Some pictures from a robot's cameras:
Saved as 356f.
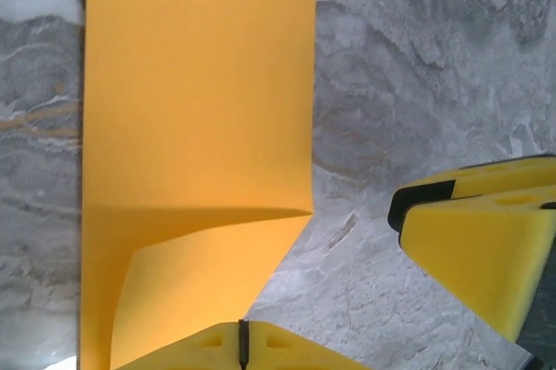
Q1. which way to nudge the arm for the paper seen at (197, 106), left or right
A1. left

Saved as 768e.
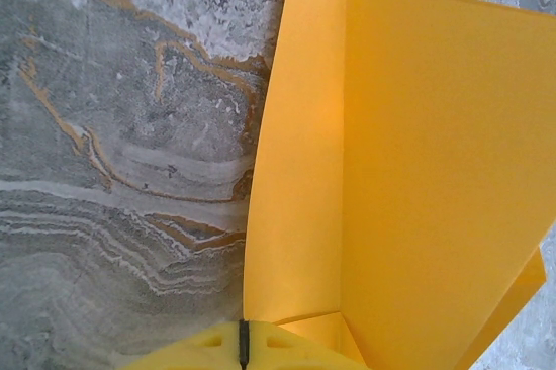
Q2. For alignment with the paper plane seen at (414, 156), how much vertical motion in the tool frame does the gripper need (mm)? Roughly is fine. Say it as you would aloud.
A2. up by thirty-seven millimetres

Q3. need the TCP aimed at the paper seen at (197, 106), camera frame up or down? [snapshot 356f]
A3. up

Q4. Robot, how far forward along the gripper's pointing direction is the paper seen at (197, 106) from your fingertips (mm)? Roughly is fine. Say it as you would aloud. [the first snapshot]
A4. sixty-three millimetres

